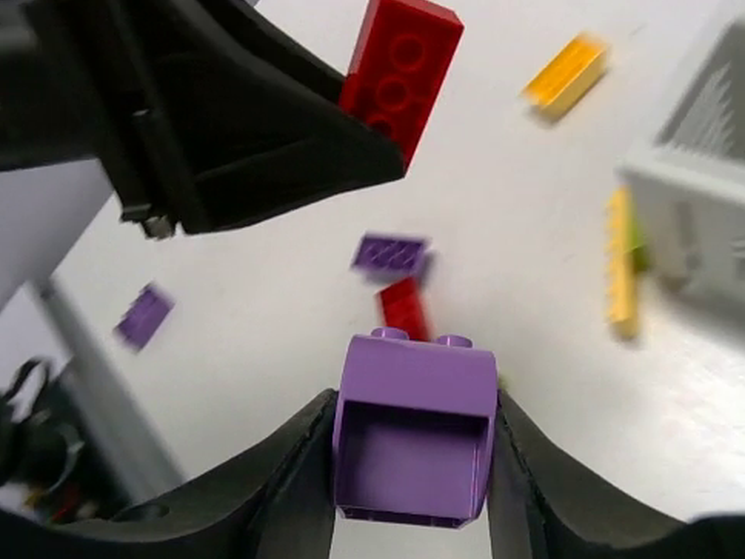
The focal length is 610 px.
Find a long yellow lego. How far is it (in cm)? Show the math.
Position in the image: (574, 68)
Edges: (537, 107), (603, 42)
Span in pixels = sqrt((603 - 537)^2 + (107 - 42)^2) = 93 px
Actual span: about 7.0 cm
Depth = focal length * actual span / span in pixels = 610 * 7.0 / 93 = 45.9 cm
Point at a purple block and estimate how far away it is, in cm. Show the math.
Position in the image: (148, 311)
Edges: (126, 343), (160, 293)
Span in pixels = sqrt((160 - 126)^2 + (343 - 293)^2) = 60 px
Actual span: about 6.3 cm
Depth = focal length * actual span / span in pixels = 610 * 6.3 / 60 = 64.0 cm
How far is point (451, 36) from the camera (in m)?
0.214
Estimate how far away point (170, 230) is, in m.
0.213
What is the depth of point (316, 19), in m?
0.693
